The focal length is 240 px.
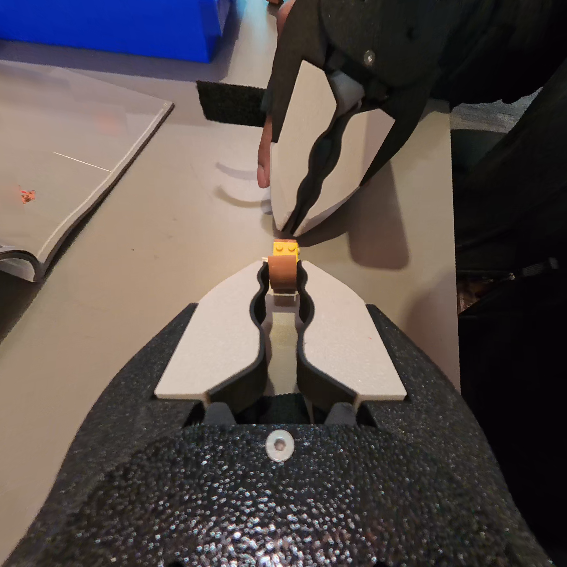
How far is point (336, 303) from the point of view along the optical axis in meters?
0.094

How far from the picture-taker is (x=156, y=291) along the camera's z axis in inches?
6.64

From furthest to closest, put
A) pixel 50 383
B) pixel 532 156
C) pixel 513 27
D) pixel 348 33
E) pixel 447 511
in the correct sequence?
pixel 513 27, pixel 532 156, pixel 50 383, pixel 348 33, pixel 447 511

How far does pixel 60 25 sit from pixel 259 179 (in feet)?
0.877

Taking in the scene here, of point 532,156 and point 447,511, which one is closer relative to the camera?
point 447,511

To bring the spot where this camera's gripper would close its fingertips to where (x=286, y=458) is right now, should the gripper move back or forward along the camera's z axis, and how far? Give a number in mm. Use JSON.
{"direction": "back", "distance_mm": 94}

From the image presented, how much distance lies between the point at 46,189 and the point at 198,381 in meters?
0.226

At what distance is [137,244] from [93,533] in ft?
0.581

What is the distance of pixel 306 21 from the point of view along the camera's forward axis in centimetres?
11.7

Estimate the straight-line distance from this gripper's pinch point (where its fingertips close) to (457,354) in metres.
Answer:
0.138

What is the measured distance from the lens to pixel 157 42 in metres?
0.238

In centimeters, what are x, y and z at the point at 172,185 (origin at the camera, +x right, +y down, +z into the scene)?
(-9.3, -8.3, 20.0)

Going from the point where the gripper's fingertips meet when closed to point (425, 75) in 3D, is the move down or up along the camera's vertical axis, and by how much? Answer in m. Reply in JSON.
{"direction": "up", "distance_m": 0.107}

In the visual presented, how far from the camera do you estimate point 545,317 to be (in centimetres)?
16.4

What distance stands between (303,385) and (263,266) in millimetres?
62

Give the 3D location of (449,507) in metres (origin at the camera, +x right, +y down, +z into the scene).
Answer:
(0.029, 0.039, 0.041)

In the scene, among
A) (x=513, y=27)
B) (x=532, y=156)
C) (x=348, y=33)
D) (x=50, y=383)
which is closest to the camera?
(x=348, y=33)

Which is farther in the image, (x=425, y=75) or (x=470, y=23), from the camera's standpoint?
(x=470, y=23)

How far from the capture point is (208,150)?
21.5 centimetres

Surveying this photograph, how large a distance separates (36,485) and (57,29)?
1.266 feet

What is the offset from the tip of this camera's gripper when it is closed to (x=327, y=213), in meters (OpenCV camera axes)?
(0.032, -0.039, 0.024)

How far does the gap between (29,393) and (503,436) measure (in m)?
0.340

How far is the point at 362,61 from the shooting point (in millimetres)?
125

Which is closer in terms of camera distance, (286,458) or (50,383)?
(286,458)

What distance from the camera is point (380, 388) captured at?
6.4 centimetres

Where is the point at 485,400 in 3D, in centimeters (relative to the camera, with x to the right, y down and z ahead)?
(17.1, 9.9, 20.2)

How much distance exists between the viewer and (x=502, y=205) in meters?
0.206
